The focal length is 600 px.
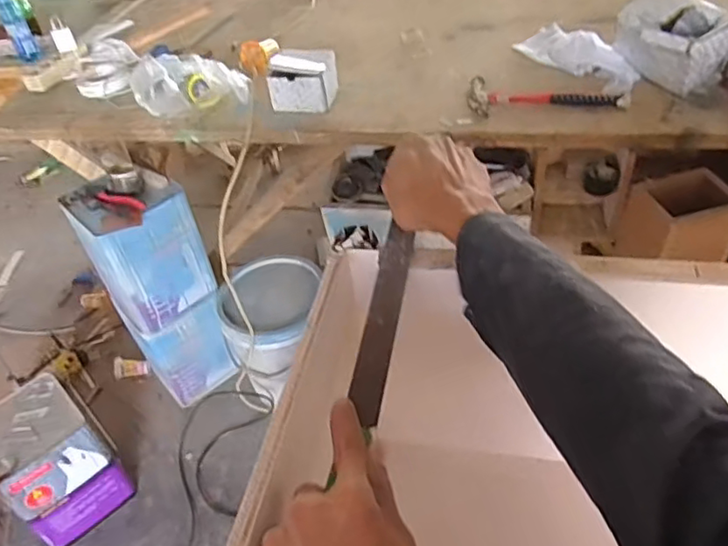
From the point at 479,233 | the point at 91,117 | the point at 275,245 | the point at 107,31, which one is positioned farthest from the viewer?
the point at 275,245

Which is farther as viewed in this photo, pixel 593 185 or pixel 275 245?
pixel 275 245

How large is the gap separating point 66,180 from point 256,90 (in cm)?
161.5

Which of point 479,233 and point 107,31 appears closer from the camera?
point 479,233

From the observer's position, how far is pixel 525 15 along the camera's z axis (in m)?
1.532

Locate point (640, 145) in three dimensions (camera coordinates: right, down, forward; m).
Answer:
(0.540, -0.249, 1.180)

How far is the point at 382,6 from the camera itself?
1664 mm

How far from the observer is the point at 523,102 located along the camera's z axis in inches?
49.03

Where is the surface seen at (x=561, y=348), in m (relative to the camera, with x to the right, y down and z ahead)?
(0.113, 0.043, 0.345)

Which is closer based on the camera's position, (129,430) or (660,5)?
(660,5)

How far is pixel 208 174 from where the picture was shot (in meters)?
2.336

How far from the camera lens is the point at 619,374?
31.2 cm

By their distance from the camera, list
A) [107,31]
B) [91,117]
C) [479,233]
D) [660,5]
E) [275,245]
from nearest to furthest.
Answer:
[479,233], [660,5], [91,117], [107,31], [275,245]

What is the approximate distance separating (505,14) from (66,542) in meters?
1.701

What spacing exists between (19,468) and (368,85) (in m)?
1.152

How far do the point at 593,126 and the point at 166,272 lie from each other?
102.6 centimetres

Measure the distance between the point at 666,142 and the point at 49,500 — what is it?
1546 mm

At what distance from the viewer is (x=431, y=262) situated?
48.4cm

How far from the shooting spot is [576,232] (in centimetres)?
137.3

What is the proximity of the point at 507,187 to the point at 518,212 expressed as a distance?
61 millimetres

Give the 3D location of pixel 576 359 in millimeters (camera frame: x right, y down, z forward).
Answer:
(118, 48, 335)

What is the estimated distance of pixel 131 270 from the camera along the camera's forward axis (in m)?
1.421

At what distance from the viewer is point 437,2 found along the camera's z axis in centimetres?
162.5
